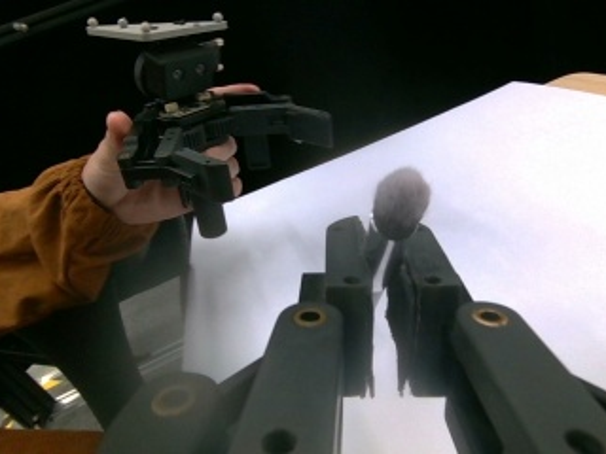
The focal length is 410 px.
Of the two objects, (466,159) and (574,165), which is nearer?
(574,165)

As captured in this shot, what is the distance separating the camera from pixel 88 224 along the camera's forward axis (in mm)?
350

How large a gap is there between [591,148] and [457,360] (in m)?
0.388

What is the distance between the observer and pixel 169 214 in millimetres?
360

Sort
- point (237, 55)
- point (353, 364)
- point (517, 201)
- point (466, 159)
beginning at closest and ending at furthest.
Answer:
point (353, 364) < point (517, 201) < point (466, 159) < point (237, 55)

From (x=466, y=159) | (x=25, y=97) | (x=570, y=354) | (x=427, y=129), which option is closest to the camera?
(x=570, y=354)

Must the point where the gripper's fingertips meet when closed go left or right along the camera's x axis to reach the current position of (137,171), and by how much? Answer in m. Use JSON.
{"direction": "left", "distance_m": 0.112}

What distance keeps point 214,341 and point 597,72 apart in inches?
45.48

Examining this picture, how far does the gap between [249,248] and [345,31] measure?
0.577 metres

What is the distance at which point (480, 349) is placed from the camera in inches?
2.32

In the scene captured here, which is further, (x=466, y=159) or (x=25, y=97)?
(x=25, y=97)

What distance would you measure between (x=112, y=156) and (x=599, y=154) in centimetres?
40.6

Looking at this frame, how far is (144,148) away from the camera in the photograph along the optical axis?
0.263 m

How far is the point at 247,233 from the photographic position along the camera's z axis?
47.2cm

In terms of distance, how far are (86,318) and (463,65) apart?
2.849ft

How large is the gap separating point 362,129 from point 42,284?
0.696 m

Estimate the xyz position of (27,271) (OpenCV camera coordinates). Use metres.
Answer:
(-0.235, 0.038, 0.372)

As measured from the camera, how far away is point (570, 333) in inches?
8.63

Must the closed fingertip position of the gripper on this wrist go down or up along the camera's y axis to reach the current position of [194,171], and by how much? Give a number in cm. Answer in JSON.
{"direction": "up", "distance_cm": 3.7}

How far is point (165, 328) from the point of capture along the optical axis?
5.100 ft

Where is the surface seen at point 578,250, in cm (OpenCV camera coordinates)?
(18.9, 1.6, 26.6)

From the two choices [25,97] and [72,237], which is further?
[25,97]

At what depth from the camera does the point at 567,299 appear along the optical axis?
0.783ft

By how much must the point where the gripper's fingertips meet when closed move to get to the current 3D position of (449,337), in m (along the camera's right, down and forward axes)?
(0.009, 0.015, -0.036)

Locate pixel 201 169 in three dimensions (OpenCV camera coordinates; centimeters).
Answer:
(-5.3, -3.1, 22.4)

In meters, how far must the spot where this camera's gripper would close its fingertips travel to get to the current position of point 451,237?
0.242

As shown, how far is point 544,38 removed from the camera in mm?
908
